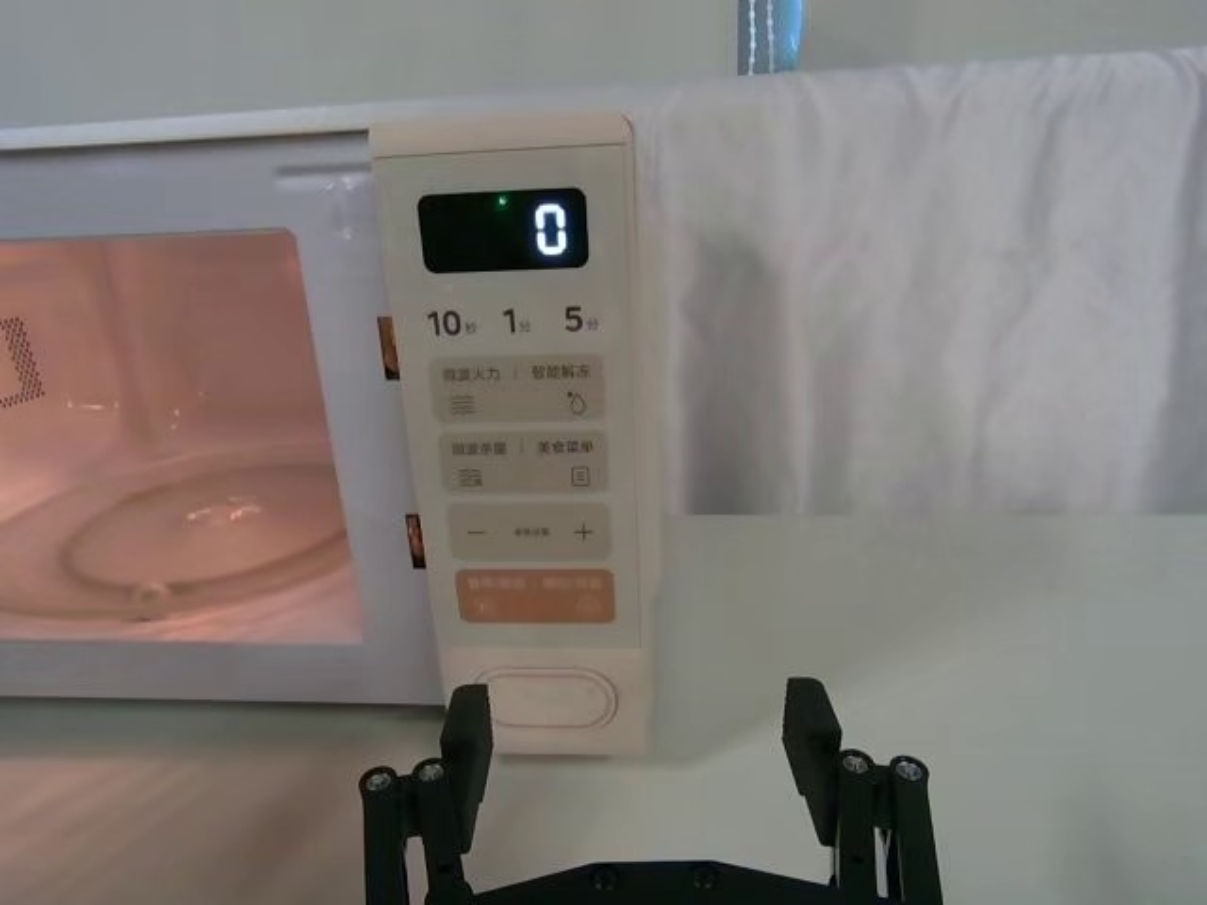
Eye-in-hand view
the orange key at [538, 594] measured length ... 5.9 centimeters
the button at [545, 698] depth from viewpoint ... 29.2 centimeters
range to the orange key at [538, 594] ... 27.5 centimeters
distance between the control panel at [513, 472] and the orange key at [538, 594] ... 4.9 centimeters
